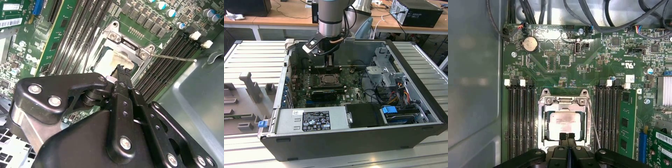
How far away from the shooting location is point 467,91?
0.12m

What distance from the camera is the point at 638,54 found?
201 millimetres

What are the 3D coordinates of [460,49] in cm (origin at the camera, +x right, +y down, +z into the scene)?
(-8.3, -3.0, 11.5)

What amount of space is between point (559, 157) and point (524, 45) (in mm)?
150

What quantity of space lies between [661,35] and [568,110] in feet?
0.58

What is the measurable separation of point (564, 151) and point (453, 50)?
11.7cm

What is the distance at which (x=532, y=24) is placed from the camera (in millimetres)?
206

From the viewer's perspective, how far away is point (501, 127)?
0.20m

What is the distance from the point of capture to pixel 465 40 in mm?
121

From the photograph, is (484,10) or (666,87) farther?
(666,87)

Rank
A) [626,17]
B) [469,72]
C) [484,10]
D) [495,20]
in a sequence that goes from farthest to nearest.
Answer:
[626,17] → [495,20] → [484,10] → [469,72]

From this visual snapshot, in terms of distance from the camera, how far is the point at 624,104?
0.19 metres

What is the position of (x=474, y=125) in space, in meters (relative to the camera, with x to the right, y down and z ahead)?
(-0.084, 0.039, 0.136)

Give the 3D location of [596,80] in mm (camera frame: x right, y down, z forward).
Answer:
(55, -8, 201)

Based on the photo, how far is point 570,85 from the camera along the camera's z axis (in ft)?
0.66

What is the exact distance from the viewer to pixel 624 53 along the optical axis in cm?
20.1

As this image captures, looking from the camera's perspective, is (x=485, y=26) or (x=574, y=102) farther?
(x=574, y=102)

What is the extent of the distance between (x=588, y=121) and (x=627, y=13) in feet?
0.57

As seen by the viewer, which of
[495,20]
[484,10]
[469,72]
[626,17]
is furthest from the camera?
[626,17]

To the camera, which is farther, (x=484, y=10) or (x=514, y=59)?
(x=514, y=59)

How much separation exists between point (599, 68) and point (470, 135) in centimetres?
17.3

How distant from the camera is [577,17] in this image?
6.14 inches

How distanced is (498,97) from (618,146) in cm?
18.2
